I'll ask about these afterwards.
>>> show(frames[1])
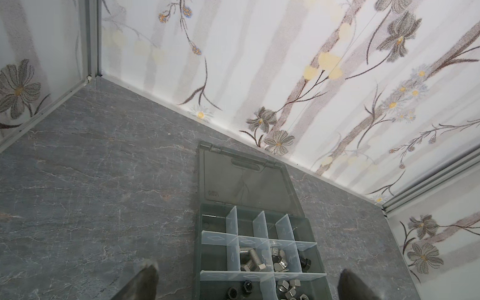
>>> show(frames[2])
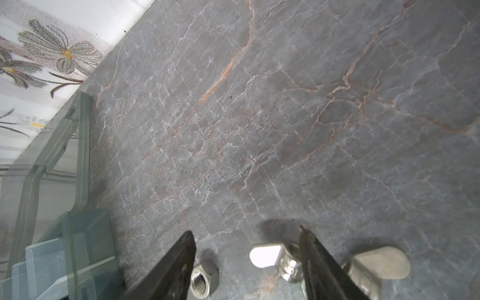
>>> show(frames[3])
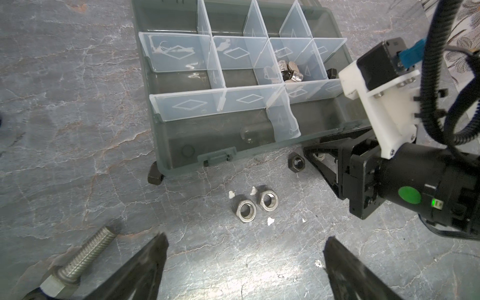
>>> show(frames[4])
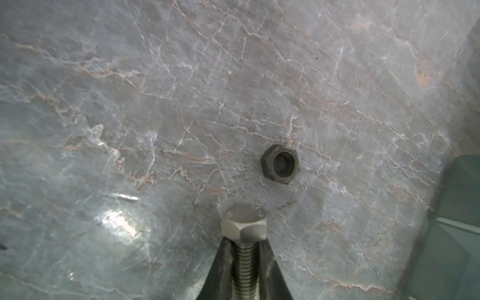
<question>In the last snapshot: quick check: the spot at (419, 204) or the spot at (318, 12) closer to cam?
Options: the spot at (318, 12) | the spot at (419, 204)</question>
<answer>the spot at (318, 12)</answer>
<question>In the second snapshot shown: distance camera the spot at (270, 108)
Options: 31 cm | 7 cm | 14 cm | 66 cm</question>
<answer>14 cm</answer>
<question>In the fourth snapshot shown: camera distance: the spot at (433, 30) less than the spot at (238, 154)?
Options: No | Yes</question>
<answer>No</answer>
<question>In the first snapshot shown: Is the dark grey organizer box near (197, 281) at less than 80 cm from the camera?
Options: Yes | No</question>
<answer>Yes</answer>
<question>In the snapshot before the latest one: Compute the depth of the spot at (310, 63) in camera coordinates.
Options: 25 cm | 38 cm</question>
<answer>25 cm</answer>
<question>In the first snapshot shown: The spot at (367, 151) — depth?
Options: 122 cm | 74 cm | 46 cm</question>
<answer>74 cm</answer>
